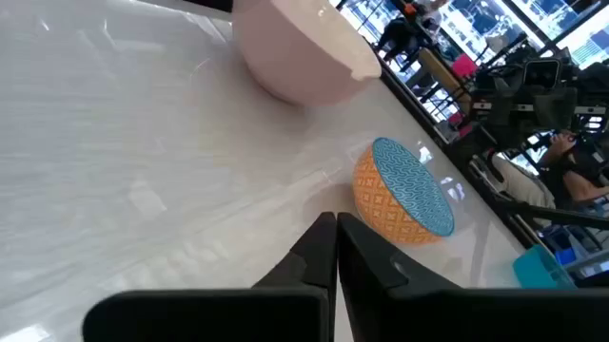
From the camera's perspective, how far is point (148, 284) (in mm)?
158

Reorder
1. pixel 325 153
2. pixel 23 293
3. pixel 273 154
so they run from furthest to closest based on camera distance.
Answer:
pixel 325 153 → pixel 273 154 → pixel 23 293

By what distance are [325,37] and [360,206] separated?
23.1 cm

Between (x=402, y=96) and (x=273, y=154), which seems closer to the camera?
(x=273, y=154)

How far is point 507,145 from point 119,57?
0.685 meters

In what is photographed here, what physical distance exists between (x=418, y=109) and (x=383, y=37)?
3875mm

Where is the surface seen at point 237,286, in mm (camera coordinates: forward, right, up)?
(188, -43, -68)

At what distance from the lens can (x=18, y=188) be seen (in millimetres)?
147

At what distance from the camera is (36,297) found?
0.419 feet

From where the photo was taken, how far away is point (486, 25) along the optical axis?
134.45 inches

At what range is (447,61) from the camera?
203.9 cm

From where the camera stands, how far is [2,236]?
5.21 inches

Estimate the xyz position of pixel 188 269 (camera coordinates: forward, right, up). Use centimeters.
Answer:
(17.5, -6.8, -5.4)

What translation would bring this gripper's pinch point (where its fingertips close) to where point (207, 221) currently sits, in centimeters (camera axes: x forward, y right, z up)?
(9.3, -7.6, -1.2)

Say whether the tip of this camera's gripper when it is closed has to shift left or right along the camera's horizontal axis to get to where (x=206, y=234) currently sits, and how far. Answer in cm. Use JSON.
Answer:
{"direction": "left", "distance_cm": 7.5}

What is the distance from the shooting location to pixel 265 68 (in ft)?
0.945

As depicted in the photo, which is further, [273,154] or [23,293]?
[273,154]

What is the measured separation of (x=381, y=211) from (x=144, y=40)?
0.260 meters

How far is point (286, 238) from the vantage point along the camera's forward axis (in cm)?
23.8

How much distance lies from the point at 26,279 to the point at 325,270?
0.140 m

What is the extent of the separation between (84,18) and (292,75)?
172mm

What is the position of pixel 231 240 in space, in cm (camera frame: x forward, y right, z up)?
(20.5, -5.0, -4.4)

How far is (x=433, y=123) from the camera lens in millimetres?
749

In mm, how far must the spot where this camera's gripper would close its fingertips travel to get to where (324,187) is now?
206

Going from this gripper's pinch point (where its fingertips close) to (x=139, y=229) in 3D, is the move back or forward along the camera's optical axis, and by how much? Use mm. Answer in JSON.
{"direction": "forward", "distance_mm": 62}

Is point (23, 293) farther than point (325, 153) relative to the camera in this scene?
No

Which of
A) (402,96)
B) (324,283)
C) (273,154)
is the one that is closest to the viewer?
(324,283)
